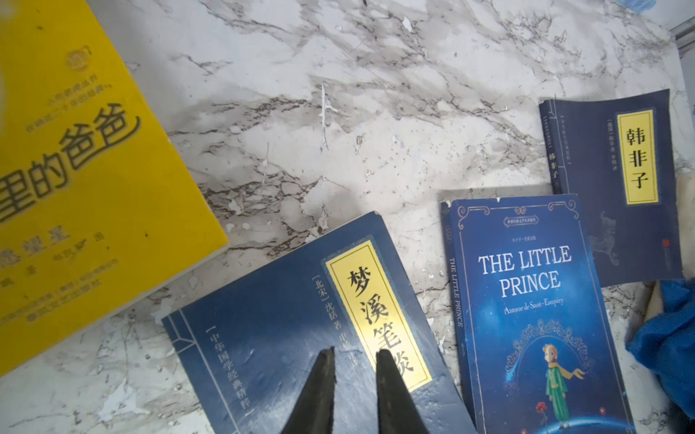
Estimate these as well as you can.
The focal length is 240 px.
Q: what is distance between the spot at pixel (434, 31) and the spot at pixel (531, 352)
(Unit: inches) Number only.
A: 10.5
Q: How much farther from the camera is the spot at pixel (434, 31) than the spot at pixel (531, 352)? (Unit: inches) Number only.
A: 1.3
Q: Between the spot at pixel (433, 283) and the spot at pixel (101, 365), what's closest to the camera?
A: spot at pixel (101, 365)
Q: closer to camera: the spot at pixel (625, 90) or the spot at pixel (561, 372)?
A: spot at pixel (561, 372)
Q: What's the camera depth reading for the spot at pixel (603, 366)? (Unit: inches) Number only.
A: 7.9
